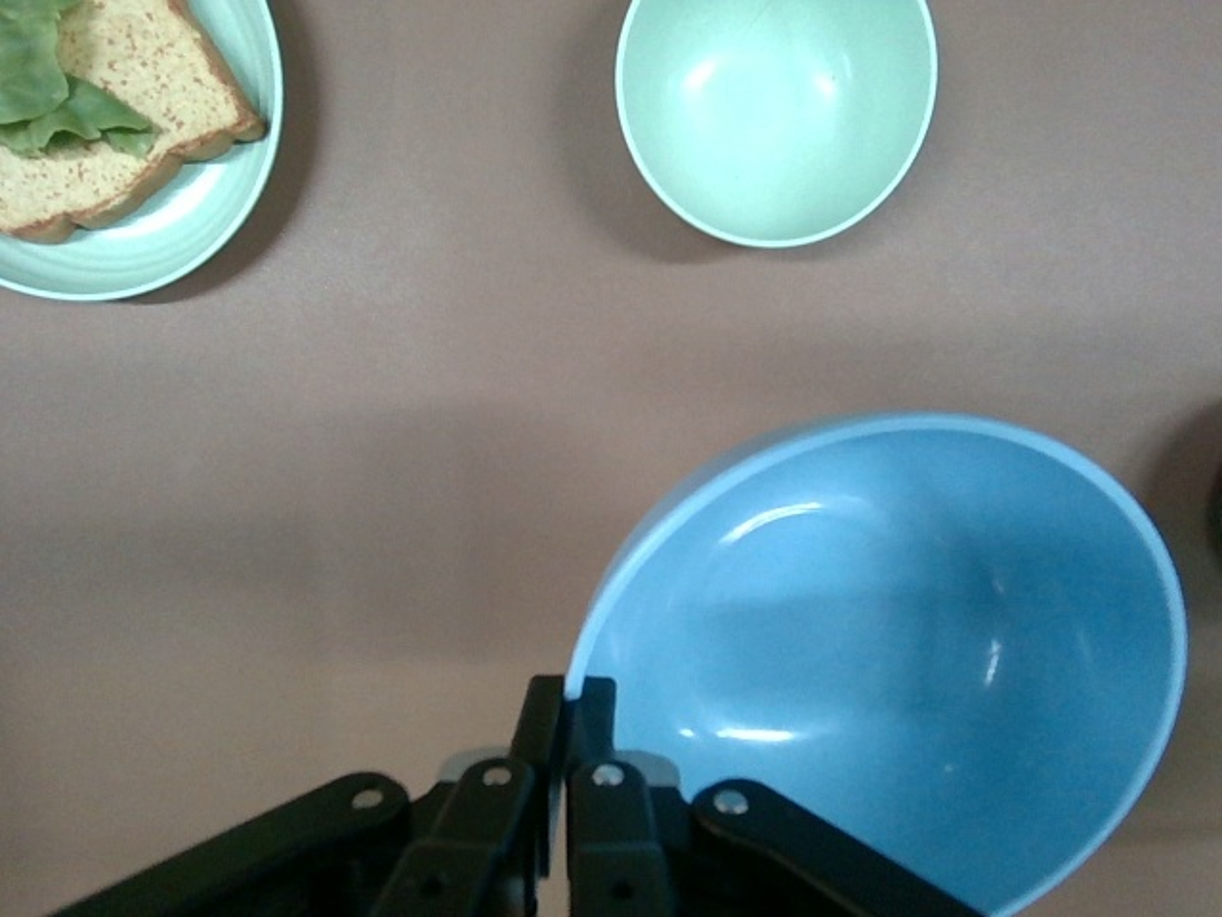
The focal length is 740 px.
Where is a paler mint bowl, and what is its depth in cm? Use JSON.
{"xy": [776, 113], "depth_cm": 35.1}
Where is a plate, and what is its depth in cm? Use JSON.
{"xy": [212, 190], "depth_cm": 35.1}
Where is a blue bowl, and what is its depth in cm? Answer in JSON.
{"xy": [900, 648], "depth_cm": 19.2}
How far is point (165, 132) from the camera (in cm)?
33.0
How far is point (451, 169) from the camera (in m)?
0.360
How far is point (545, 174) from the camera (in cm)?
36.3
